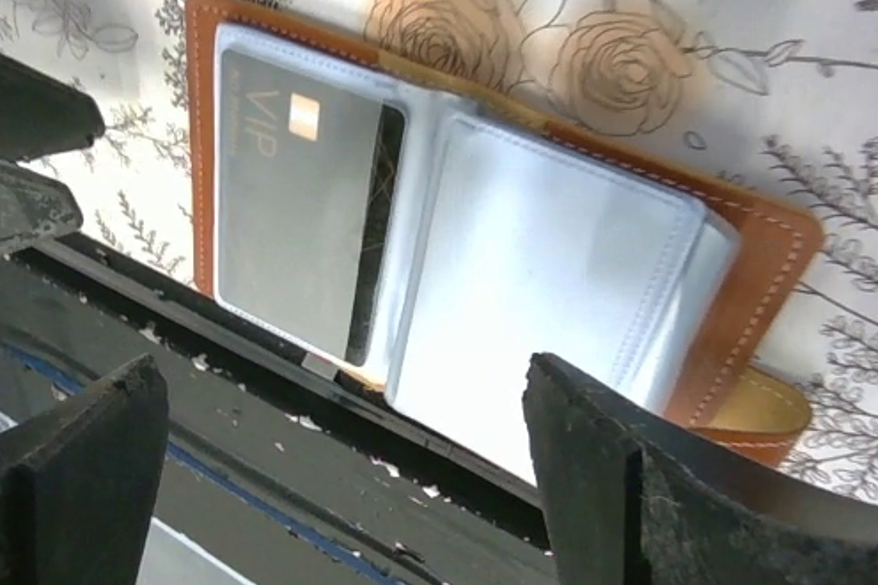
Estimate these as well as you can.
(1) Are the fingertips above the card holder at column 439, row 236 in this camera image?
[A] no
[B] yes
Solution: A
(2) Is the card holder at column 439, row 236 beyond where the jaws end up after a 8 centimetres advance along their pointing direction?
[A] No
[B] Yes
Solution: A
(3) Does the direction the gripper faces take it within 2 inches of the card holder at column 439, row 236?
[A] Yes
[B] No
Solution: A
